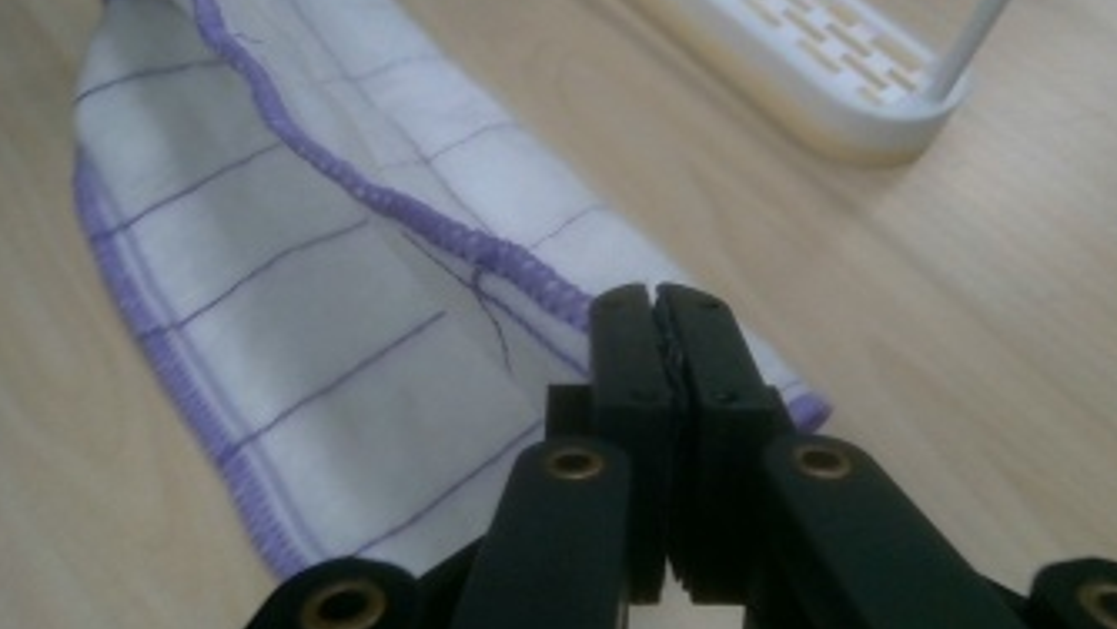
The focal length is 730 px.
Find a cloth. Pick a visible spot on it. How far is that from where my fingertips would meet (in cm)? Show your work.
Where the fingertips would meet: at (641, 336), depth ≈ 11.2 cm
Cloth: at (362, 252), depth ≈ 22.4 cm
Forward = object depth - fingertip depth = 22.4 - 11.2 = 11.2 cm
Right of the fingertips ≈ -7.7 cm
Down from the fingertips ≈ -1.9 cm
Distance = sqrt(forward^2 + right^2 + down^2) = sqrt(11.2^2 + (-7.7)^2 + (-1.9)^2) = 13.7 cm
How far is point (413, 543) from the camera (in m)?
0.18
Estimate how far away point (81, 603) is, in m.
0.17
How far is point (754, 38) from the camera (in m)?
0.26
